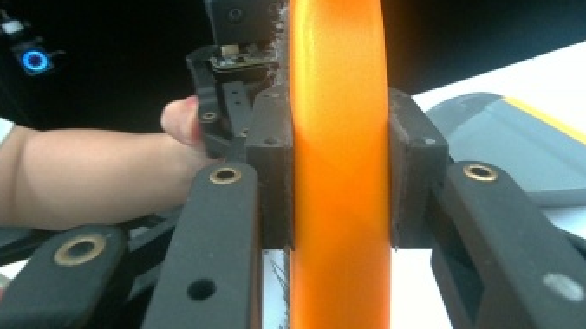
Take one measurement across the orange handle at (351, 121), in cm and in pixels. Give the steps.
Physical size: about 2.1 cm
Edge pixels: (293, 121), (385, 121)
Apparent size = 385 - 293 = 92 px
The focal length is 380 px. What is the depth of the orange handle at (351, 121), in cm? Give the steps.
Distance = focal length * physical size / apparent size = 380 * 2.1 / 92 = 8.7 cm
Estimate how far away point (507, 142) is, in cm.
35.6
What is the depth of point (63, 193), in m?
0.342
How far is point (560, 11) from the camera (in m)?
1.138
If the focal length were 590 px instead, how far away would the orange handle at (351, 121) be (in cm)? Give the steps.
Distance = focal length * physical size / apparent size = 590 * 2.1 / 92 = 13.5 cm
